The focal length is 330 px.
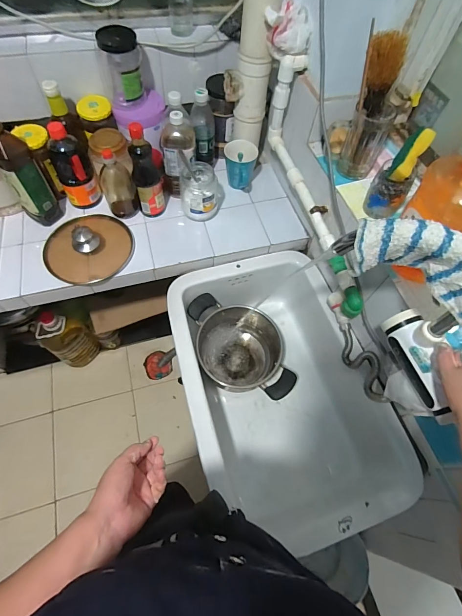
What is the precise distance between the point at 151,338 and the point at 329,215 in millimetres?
961

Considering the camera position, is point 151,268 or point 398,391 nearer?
point 398,391

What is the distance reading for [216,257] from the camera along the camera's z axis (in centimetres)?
82.8

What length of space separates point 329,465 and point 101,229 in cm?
79.2

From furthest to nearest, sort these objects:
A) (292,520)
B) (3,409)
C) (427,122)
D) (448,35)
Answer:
(3,409) > (292,520) > (427,122) > (448,35)

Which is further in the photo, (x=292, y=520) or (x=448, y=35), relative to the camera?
(x=292, y=520)

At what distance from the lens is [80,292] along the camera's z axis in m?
0.798

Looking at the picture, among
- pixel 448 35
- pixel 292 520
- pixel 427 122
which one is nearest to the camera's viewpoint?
pixel 448 35

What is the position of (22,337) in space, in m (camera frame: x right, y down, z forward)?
(-0.796, 0.107, 1.262)

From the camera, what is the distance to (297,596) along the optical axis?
0.230 metres

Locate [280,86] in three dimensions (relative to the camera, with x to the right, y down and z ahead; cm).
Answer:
(11.3, -50.5, 71.2)

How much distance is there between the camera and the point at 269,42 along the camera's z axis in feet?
2.166

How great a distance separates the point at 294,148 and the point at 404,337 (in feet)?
1.808

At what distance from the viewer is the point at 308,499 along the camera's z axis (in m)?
0.760

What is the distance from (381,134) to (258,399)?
2.194ft

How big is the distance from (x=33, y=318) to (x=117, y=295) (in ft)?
1.111

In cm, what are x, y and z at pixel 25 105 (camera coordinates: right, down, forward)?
(-49.3, -48.6, 74.8)

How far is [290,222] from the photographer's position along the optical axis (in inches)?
34.79

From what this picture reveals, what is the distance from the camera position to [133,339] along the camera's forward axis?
1.422 m

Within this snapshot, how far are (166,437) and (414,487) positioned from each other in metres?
0.914

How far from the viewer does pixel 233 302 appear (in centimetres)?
100.7

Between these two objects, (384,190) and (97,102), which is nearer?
(384,190)

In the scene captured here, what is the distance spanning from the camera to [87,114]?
78.4 centimetres
